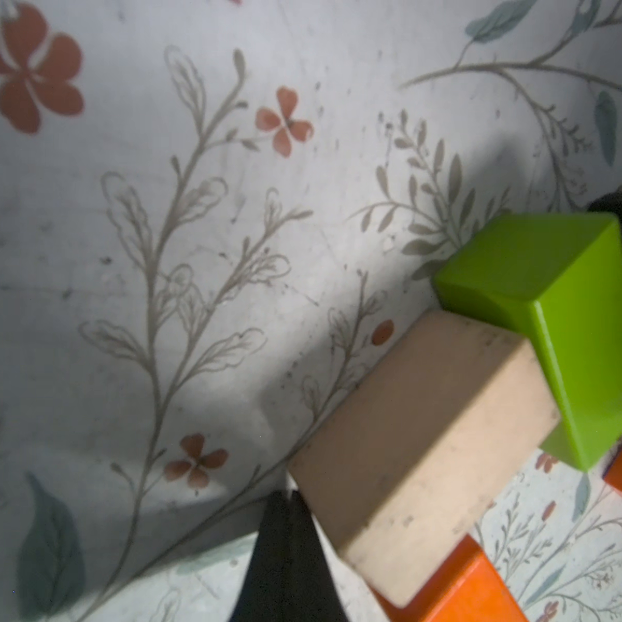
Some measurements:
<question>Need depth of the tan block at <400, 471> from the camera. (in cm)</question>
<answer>Approx. 7.2 centimetres</answer>
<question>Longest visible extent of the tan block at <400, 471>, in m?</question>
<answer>Approx. 0.058 metres</answer>
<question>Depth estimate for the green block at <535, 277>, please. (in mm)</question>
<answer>Approx. 76 millimetres</answer>
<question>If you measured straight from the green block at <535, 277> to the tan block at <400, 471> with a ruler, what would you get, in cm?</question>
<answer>Approx. 4.9 centimetres</answer>
